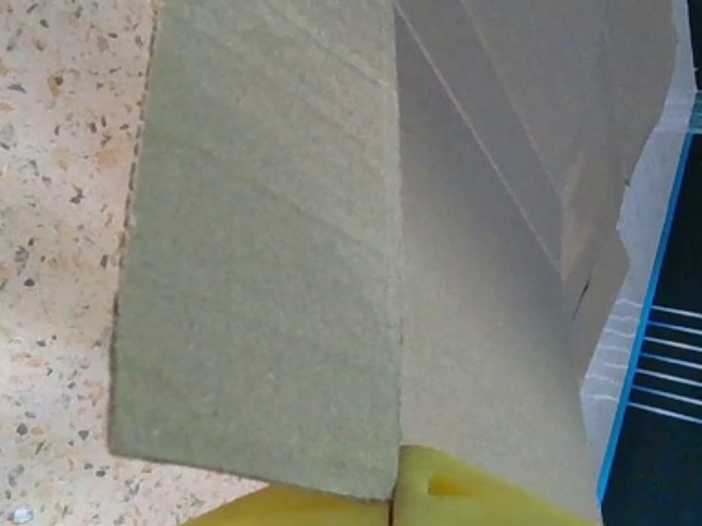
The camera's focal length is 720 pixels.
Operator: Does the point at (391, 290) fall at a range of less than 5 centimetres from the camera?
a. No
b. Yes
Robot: a
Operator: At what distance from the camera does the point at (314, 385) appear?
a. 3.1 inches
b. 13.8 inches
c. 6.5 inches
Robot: a
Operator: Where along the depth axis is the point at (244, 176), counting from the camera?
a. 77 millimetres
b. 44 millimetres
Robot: a
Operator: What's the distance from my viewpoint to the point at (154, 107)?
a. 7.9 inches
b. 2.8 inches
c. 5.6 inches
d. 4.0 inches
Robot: b
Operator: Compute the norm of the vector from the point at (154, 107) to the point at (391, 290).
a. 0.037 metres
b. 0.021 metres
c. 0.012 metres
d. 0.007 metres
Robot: a
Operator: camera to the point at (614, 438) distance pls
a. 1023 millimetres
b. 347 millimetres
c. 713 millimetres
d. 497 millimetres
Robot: c
